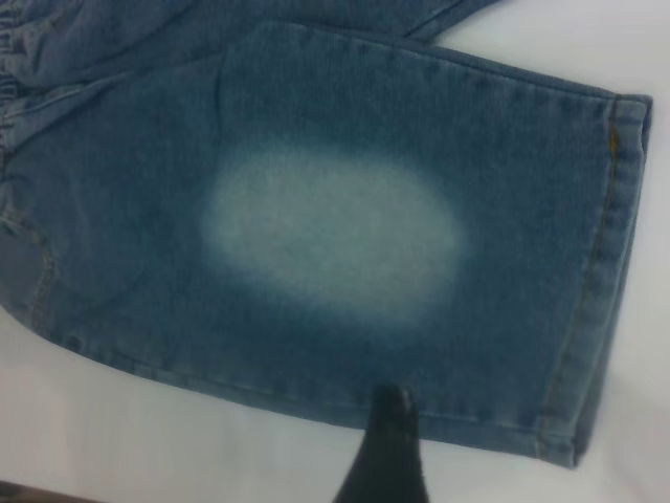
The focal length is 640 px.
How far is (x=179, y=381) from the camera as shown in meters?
0.418

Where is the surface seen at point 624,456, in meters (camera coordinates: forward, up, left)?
(0.309, -0.096, -0.142)

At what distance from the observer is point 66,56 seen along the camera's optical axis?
0.487 metres

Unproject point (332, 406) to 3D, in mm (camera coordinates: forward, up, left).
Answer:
(370, -86, -2)

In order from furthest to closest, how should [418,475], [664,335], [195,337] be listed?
[195,337] → [664,335] → [418,475]

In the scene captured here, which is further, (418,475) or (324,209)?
(324,209)

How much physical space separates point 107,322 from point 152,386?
0.057 m

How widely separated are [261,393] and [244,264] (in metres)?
0.081

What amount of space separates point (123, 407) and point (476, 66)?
0.322 m

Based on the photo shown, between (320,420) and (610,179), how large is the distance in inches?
8.10

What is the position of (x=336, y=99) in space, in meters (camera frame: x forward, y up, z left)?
(0.390, 0.097, -0.004)

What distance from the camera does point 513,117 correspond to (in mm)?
349

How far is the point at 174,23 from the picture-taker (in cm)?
44.3

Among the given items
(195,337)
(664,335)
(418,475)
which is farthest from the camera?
(195,337)

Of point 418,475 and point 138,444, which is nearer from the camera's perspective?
point 418,475

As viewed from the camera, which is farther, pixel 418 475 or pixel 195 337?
pixel 195 337

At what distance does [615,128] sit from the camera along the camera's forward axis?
327mm

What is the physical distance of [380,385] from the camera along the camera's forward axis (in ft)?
1.175

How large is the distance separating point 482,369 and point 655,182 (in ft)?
0.420

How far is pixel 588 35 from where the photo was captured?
34.2 cm

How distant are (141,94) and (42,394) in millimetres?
237

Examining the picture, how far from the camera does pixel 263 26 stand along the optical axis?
1.363 feet

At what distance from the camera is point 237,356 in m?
0.397
